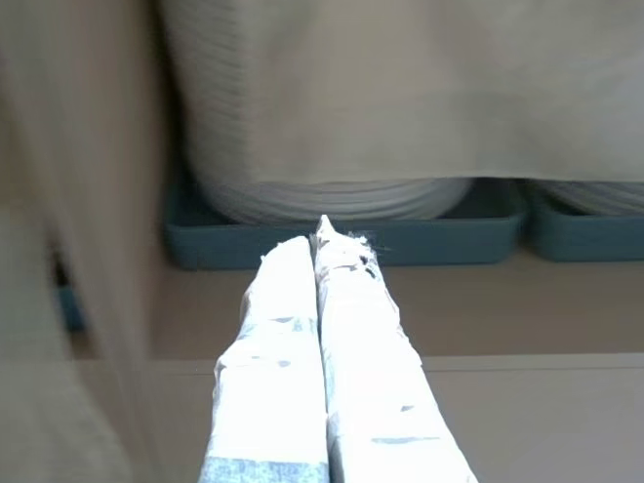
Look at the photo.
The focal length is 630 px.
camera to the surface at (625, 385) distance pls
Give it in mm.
about 425 mm
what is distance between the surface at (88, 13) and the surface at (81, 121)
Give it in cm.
about 5.6 cm
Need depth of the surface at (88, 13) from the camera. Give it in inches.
about 11.9 in
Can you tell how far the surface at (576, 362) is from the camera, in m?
about 0.410 m
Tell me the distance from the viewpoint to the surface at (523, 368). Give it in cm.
about 41.1 cm
